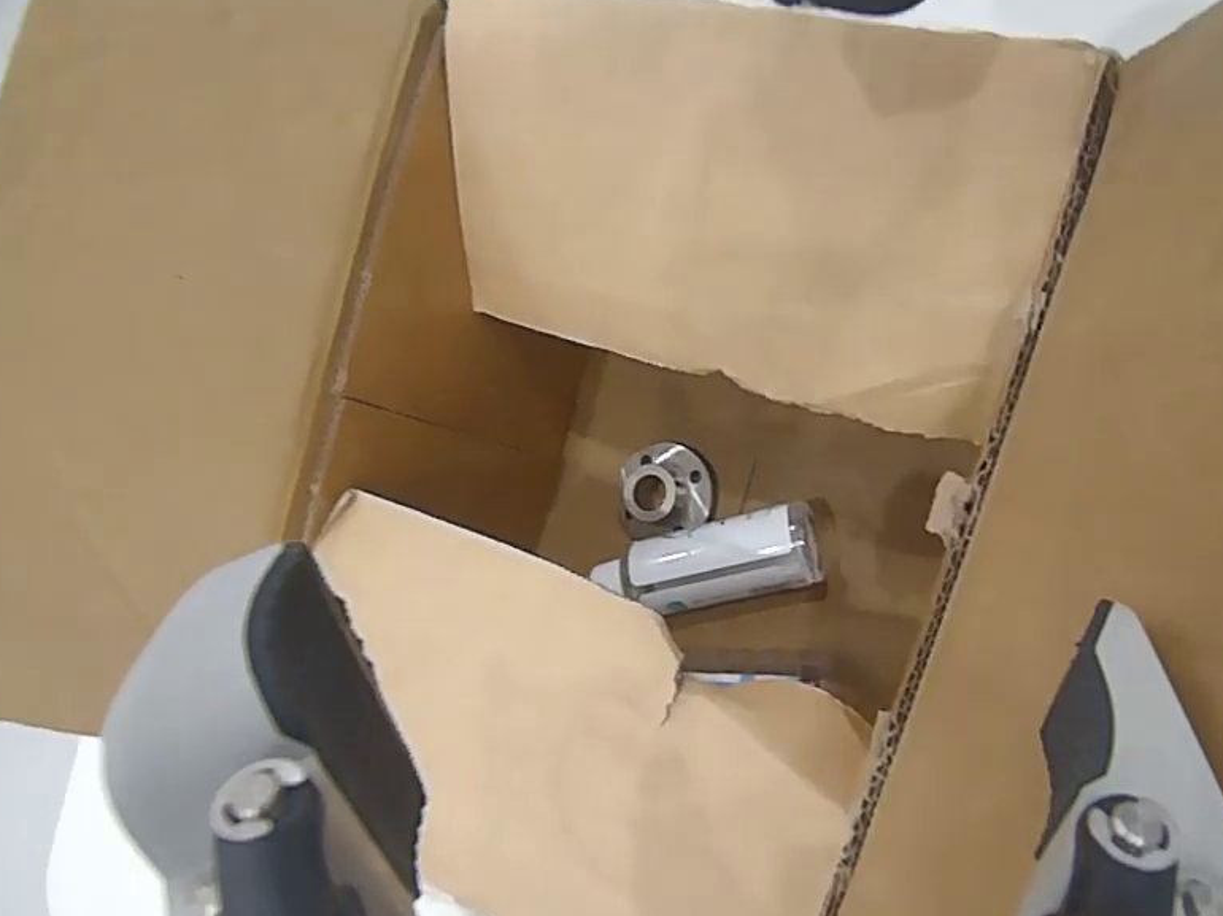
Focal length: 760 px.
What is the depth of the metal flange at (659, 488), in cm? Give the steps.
Actual size ≈ 5.0 cm
Edge pixels: (620, 496), (715, 478)
Size in the image = √((715 − 620)² + (496 − 478)²) = 97 px
Depth = focal length × actual size / size in the image = 760 × 5.0 / 97 = 39.2 cm
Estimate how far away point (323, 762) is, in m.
0.090
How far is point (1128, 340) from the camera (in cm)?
15.9
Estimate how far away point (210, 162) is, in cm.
26.1
